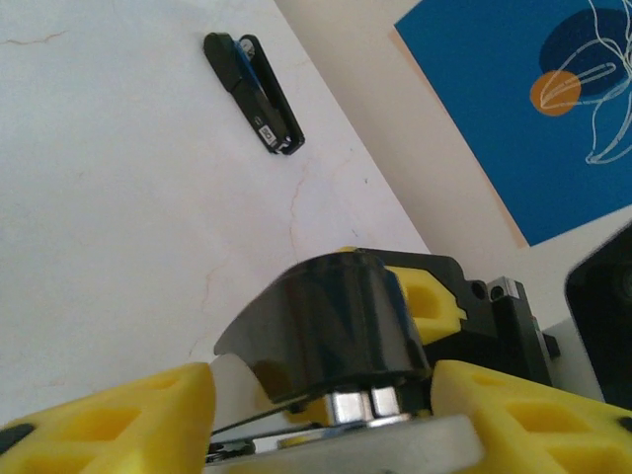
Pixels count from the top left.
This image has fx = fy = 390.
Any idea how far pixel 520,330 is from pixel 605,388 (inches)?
Approx. 1.1 inches
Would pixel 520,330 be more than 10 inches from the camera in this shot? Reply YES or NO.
NO
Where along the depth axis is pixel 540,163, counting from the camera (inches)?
Approx. 22.6 inches
